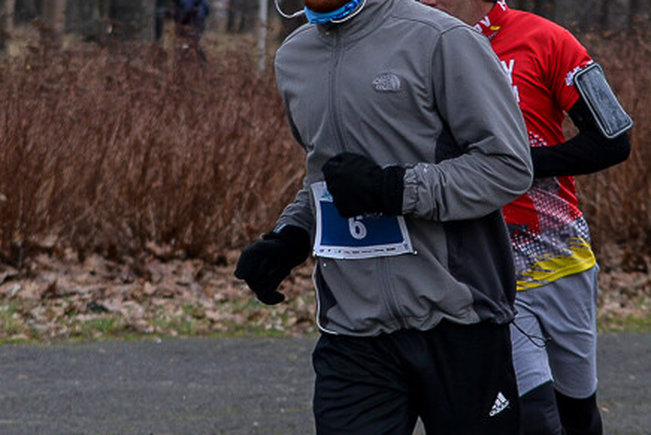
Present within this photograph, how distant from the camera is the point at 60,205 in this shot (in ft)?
74.8

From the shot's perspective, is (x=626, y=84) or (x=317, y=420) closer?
(x=317, y=420)

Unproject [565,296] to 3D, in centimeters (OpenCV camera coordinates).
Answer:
(68, 22, 956)

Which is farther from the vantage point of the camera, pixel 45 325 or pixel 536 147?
pixel 45 325

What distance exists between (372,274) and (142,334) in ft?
39.3

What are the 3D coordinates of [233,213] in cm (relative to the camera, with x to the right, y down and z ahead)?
(-63, -3, 2329)

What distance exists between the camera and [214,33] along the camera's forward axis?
3804cm

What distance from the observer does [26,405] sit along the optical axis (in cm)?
1529

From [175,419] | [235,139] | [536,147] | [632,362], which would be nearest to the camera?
[536,147]

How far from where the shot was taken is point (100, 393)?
15.9 metres

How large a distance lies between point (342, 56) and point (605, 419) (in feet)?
25.0

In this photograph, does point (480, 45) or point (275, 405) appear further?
point (275, 405)

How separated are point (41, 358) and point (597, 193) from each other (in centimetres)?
745

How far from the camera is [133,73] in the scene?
27.4m

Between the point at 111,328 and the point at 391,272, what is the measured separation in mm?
12236

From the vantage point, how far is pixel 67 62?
93.9ft

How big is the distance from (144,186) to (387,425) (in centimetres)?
1582

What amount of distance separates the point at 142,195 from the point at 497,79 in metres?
15.6

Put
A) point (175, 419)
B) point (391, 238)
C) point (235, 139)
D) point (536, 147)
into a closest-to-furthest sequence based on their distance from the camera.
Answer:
1. point (391, 238)
2. point (536, 147)
3. point (175, 419)
4. point (235, 139)

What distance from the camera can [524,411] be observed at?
29.9ft

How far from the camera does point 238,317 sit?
20.3 meters

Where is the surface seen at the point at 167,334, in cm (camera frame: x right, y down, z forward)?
(-90, 66, 1936)

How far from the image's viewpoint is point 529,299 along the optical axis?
951 centimetres
